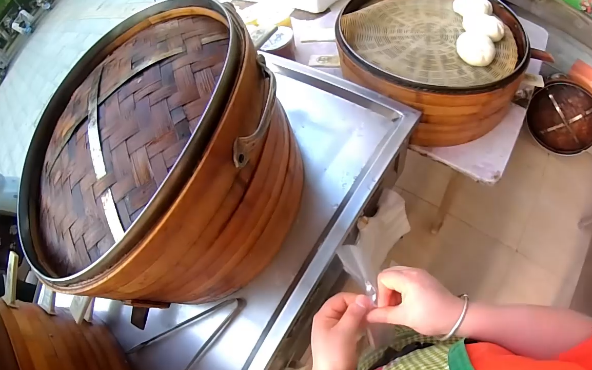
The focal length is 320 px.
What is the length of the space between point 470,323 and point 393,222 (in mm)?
407

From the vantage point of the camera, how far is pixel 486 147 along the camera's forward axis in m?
0.604

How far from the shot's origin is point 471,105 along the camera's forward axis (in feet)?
1.664

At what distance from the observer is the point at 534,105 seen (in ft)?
3.839

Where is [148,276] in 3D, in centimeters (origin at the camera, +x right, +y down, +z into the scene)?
(-15.3, 8.3, 28.4)

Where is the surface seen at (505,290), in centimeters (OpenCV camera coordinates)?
(89.4, 44.2, 108.1)

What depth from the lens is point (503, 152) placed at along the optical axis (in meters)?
0.587

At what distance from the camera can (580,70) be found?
3.074 feet

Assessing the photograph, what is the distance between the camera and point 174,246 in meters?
0.286

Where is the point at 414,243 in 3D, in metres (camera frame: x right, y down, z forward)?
(0.504, 0.244, 1.254)

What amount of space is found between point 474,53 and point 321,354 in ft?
1.934

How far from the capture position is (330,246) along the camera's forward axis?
1.542ft

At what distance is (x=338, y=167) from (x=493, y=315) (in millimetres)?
351

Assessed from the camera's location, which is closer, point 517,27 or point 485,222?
point 517,27

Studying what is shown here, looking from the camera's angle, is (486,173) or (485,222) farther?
(485,222)

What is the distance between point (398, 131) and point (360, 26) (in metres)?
0.282

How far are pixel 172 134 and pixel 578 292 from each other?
1.297 metres

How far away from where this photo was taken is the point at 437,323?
0.290 meters

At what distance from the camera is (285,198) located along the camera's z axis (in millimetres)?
457

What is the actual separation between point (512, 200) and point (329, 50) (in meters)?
1.062
